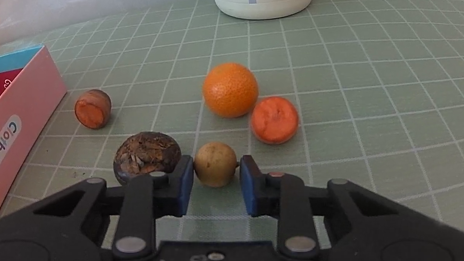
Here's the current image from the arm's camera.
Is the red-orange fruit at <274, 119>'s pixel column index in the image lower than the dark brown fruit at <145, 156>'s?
No.
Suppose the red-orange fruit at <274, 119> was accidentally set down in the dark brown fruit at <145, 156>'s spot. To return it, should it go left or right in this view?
Right.
